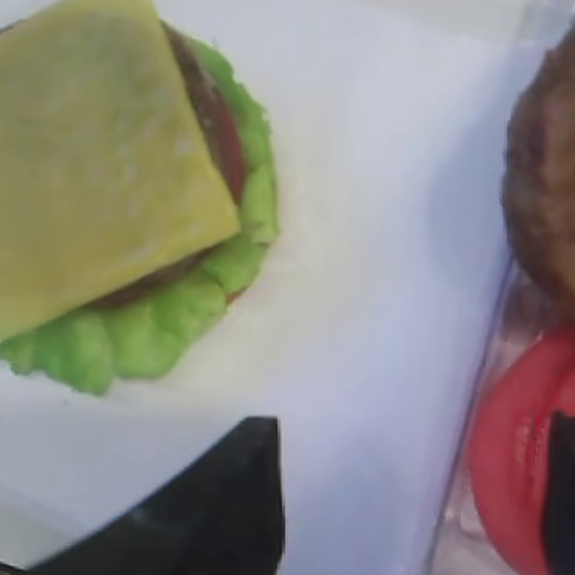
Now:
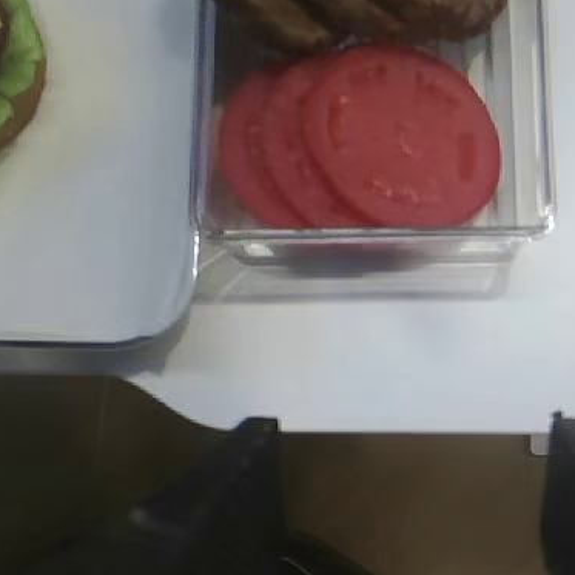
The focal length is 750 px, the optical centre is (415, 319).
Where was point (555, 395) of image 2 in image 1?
out of view
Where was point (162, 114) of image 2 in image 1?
[403, 325]
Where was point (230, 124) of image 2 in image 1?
[498, 412]
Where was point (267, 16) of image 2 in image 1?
out of view
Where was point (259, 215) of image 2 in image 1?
[509, 551]
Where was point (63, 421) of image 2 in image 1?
hidden
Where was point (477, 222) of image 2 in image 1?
out of view
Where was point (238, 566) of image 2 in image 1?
on the gripper
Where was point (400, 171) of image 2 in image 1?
out of view
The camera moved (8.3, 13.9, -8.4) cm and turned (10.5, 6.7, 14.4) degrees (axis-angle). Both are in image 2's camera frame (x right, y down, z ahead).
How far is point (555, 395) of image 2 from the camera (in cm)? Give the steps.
Same point in image 1: out of view, so can't triangulate
Depth ~ 31.0 cm
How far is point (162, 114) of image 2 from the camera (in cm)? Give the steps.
Same point in image 1: (403, 325)
Lens distortion: small
Without the rotation = (403, 325) rotated by (-10.5, -6.7, -14.4) degrees = (334, 478)
Shift in y = 478 - 114 = 364 px
Pixels from centre = 478 - 319 = 159 px
Depth = (focal length * move down - pixels from centre * move ahead) / shift = (750 * 13.9 - 159 * (-8.4)) / 364 = (10425 - (-1335.6)) / 364 = 11760.6 / 364 = 32.3 cm
